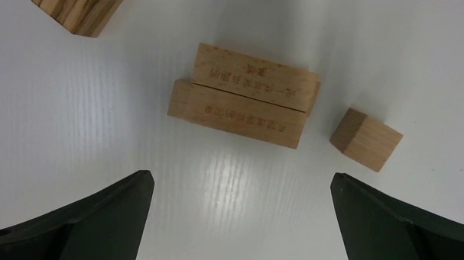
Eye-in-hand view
[request] How far does the hand have to reach forward to get level with the wood block tower in meters? Leave out the unit.
[reply] 0.057
